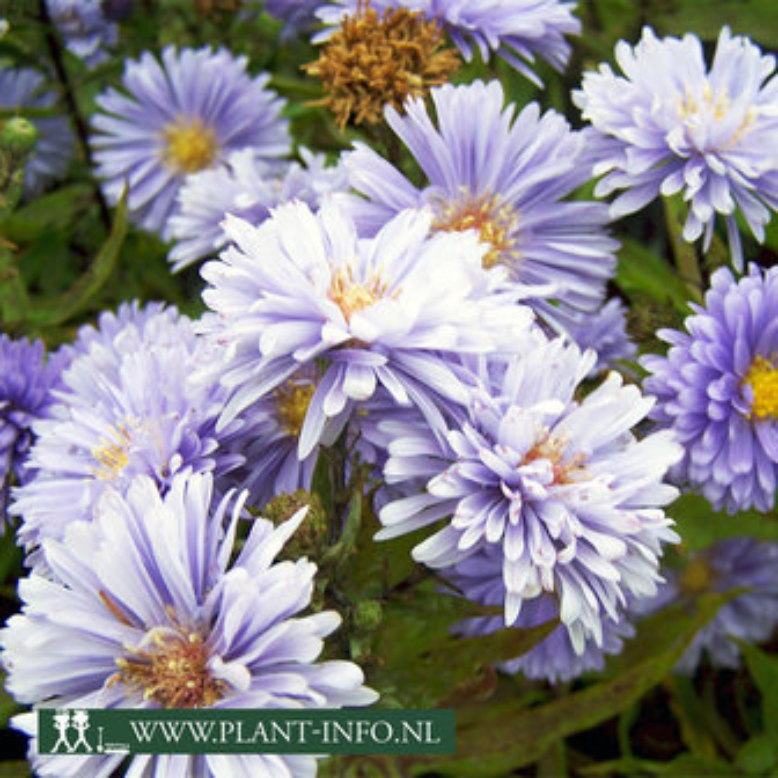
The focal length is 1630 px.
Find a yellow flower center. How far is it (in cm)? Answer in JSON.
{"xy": [172, 670], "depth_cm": 17.0}
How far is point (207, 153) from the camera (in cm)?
26.7
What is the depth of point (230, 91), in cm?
26.4
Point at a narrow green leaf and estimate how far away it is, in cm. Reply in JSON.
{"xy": [89, 276], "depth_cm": 24.1}
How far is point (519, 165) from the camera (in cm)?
21.0
